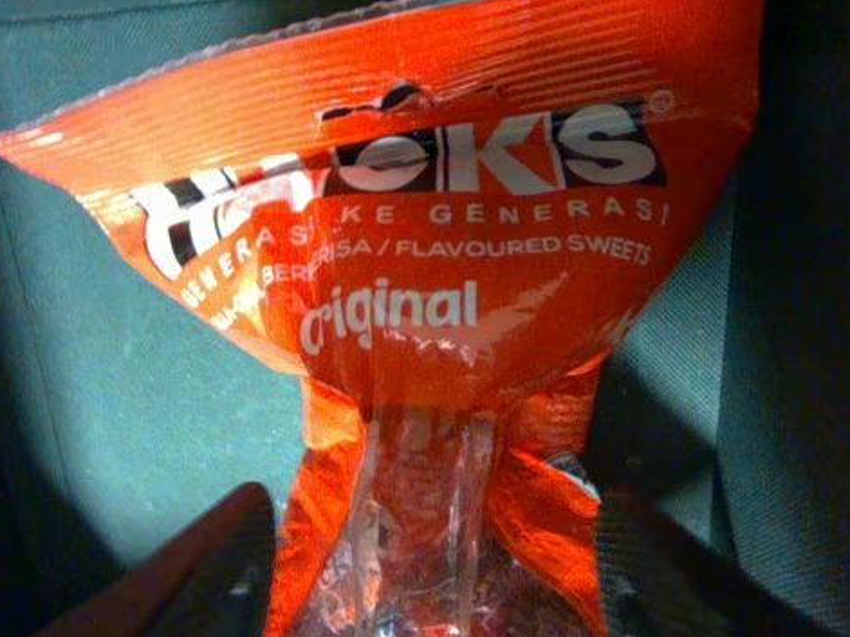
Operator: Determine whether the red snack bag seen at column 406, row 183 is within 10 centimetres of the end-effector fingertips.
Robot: Yep.
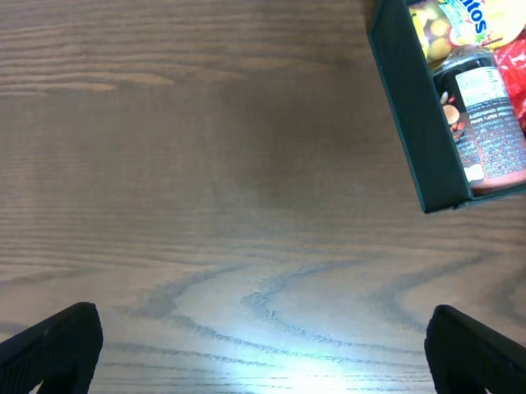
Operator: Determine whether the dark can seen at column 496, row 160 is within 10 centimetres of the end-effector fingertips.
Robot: Nope.
